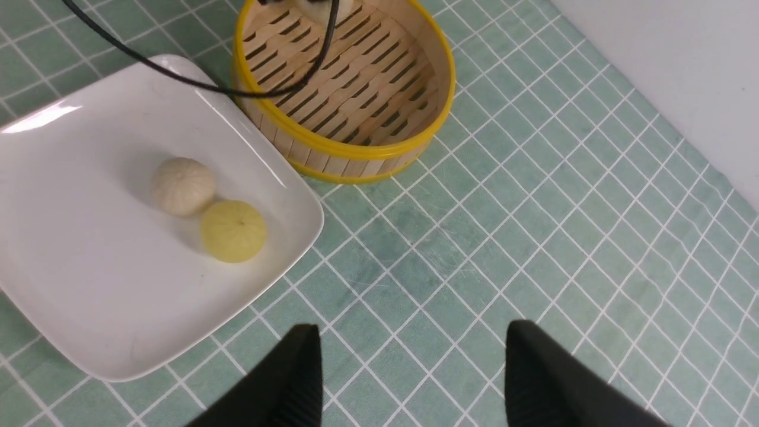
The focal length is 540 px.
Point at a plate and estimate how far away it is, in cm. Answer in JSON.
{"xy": [114, 280], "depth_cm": 44.3}
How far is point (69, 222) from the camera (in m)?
0.450
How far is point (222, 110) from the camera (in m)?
0.525
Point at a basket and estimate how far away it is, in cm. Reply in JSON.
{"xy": [351, 128], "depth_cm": 55.0}
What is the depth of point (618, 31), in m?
0.728
